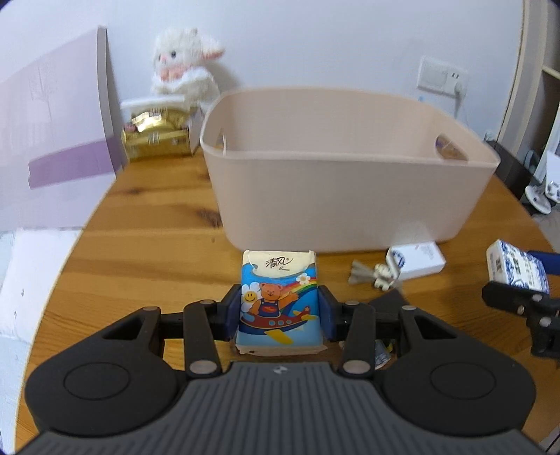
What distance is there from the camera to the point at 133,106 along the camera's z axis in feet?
1.232

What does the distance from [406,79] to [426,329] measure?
695 millimetres

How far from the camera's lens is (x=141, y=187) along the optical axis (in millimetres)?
356

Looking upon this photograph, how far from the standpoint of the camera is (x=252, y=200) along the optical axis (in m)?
0.201

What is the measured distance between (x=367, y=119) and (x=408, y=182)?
0.208 m

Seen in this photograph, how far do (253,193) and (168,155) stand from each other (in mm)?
304

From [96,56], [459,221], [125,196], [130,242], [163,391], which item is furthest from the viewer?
[96,56]

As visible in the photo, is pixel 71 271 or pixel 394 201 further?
pixel 71 271

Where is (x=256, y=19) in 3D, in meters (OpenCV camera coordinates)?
(-0.054, -0.466, 0.445)

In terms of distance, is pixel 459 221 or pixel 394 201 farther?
pixel 459 221

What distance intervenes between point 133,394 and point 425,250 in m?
0.277

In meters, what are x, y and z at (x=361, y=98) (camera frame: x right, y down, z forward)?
(0.115, -0.184, 0.330)

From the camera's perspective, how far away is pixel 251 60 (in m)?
0.517

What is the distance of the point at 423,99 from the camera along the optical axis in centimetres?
58.8

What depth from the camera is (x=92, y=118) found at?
0.465 metres

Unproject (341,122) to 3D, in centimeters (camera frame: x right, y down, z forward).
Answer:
(8.9, -15.3, 35.2)

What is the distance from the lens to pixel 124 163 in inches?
23.62

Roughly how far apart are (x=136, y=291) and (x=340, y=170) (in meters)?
0.217

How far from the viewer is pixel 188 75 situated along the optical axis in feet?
1.375

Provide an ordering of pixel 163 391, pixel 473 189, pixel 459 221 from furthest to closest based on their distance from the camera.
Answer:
pixel 459 221
pixel 473 189
pixel 163 391

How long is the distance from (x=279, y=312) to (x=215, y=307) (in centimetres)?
3.9

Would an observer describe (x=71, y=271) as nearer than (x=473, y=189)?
No

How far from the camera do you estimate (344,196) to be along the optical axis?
196 mm
